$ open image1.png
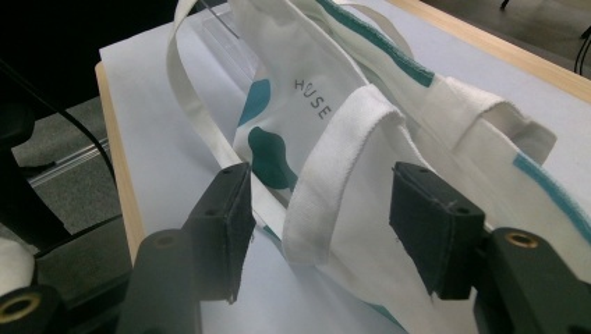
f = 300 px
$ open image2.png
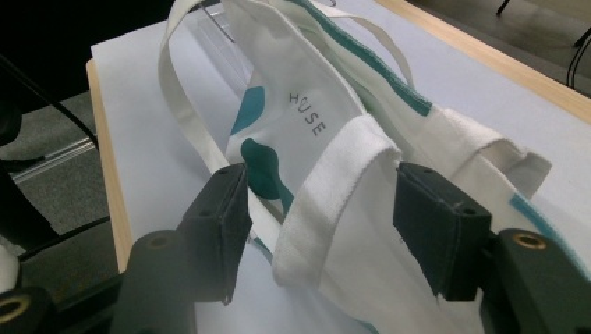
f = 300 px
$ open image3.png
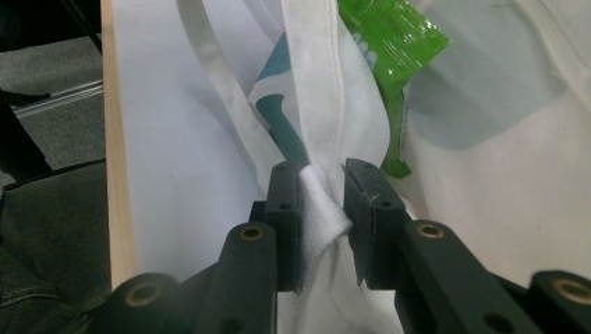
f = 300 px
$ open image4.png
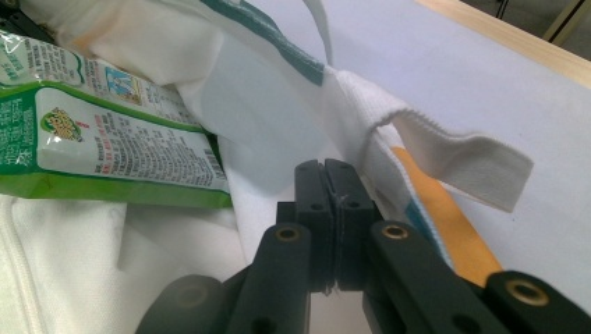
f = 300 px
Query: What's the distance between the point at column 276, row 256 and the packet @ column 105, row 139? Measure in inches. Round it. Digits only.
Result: 5
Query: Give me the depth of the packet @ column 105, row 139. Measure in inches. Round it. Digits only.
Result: 6
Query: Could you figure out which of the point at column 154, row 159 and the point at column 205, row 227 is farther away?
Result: point at column 205, row 227
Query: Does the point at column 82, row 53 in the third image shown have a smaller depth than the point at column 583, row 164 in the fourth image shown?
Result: No.
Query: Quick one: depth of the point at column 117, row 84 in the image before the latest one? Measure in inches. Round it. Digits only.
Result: 14
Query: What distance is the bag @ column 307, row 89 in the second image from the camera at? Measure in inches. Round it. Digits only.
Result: 9
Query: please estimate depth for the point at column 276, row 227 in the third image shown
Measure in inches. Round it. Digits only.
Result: 3
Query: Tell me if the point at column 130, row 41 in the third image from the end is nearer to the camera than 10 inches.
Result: No.
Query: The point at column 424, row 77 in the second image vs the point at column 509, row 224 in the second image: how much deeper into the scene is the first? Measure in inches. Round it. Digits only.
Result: 13
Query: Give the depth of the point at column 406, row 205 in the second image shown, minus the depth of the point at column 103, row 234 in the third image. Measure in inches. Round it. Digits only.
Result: -10
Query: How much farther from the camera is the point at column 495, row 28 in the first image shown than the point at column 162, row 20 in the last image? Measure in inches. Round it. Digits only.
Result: 54
